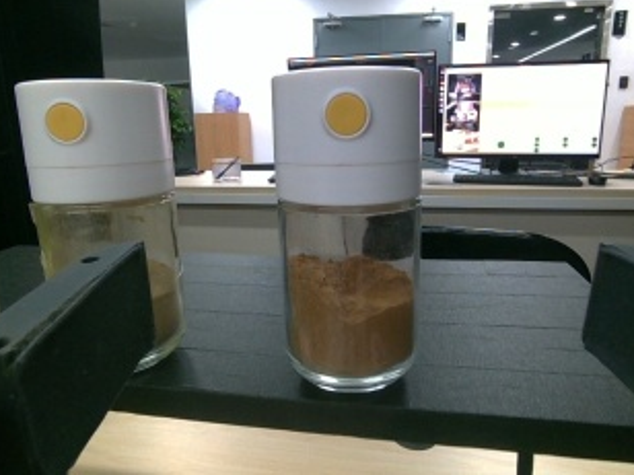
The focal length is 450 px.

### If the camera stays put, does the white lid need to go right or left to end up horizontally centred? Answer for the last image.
right

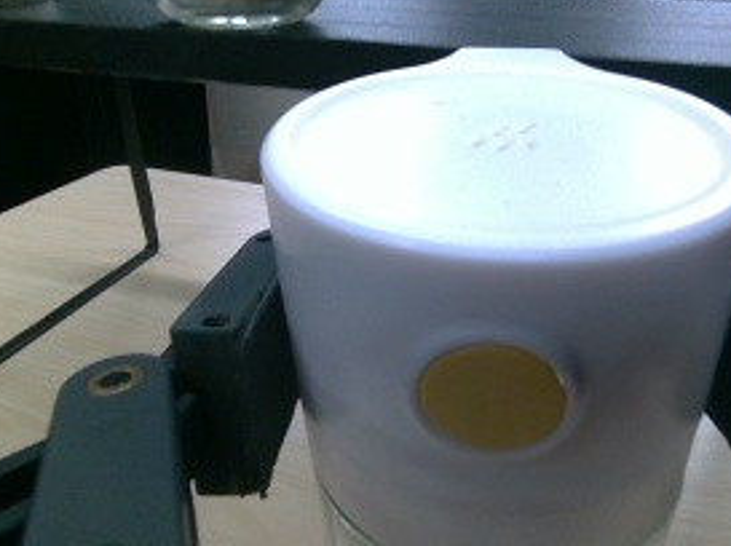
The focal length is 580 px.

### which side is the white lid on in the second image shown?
right

